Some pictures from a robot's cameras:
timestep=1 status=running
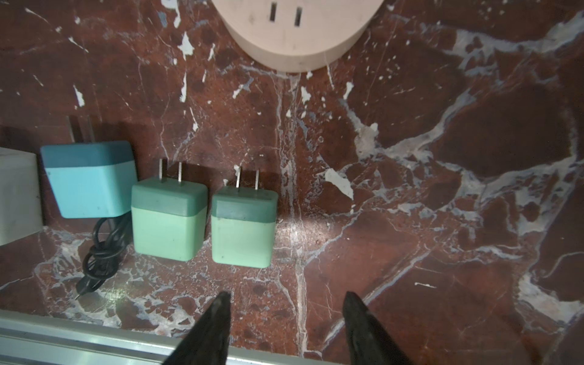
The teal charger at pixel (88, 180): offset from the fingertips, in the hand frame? left 11.9 cm, up 3.3 cm, forward 5.4 cm
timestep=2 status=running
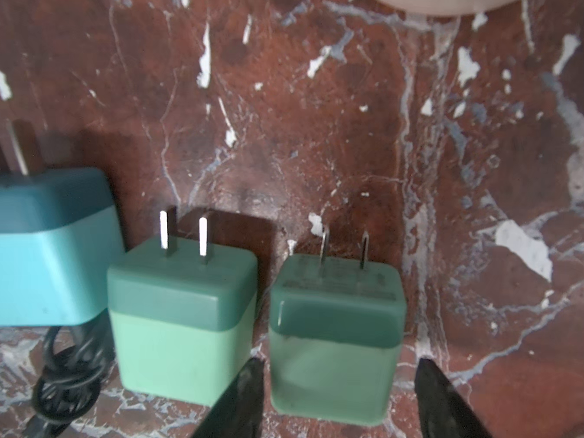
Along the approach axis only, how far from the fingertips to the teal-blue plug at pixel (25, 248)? 1.1 cm
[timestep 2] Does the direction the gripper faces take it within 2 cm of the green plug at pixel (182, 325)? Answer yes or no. no
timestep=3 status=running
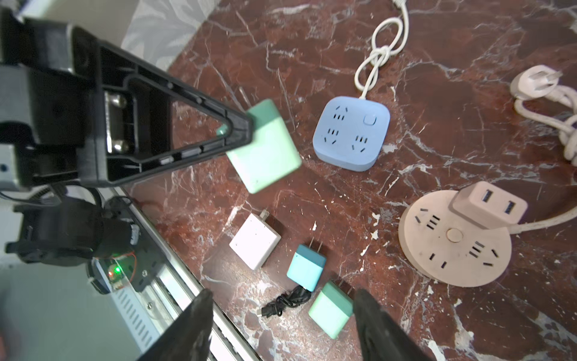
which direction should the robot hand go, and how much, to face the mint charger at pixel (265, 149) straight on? left 0.8 cm, up 4.7 cm
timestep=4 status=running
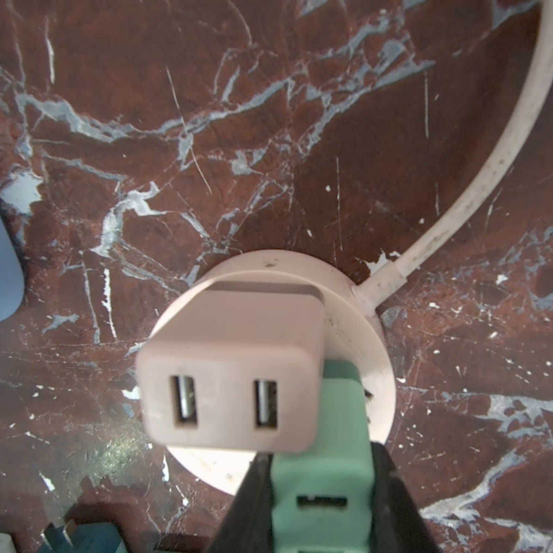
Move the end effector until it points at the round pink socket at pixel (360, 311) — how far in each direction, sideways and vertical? right 1.7 cm, up 2.7 cm
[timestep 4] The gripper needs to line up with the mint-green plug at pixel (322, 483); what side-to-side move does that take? right 0.2 cm
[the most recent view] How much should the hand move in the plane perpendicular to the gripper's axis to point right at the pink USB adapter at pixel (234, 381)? left 1.7 cm, up 3.9 cm
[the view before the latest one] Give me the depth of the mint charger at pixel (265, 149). 12.7 cm
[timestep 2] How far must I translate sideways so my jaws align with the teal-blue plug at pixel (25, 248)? left 9.0 cm
